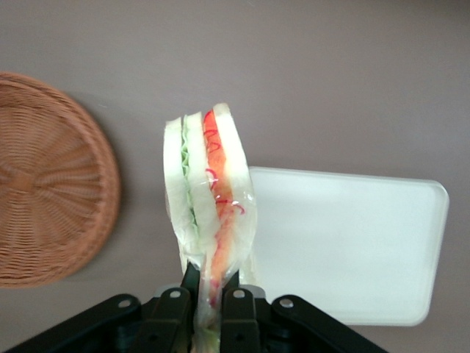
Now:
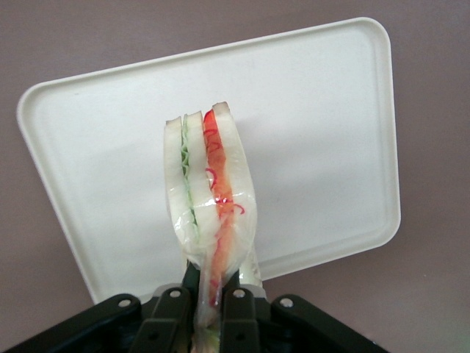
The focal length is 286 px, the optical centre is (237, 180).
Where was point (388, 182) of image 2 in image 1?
[426, 281]
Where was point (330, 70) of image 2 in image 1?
[410, 202]
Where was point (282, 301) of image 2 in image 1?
on the gripper
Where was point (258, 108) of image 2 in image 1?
[362, 212]
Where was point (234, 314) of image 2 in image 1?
on the gripper
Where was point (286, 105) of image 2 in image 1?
[379, 215]
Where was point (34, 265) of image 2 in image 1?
hidden
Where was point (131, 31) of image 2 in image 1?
[309, 150]
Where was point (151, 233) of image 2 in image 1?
[273, 267]
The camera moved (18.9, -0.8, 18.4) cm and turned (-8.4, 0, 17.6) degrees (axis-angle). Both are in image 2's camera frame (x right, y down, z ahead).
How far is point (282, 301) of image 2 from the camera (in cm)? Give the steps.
Same point in image 1: it moves with the camera, so can't triangulate
Depth by eye ≈ 10.9 cm
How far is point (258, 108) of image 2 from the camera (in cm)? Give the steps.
Same point in image 1: (362, 212)
Lens distortion: small
With the camera's turn undone = (362, 212) rotated by (8.4, 0, -17.6) degrees = (360, 131)
Parallax in x = 360 - 258 = 102 px
Pixels from centre = 360 - 237 = 123 px
Depth = (focal length * move right - pixels from centre * move ahead) / parallax = (286 * 18.9 - 123 * 18.4) / 102 = (5405.4 - 2263.2) / 102 = 3142.2 / 102 = 30.8 cm
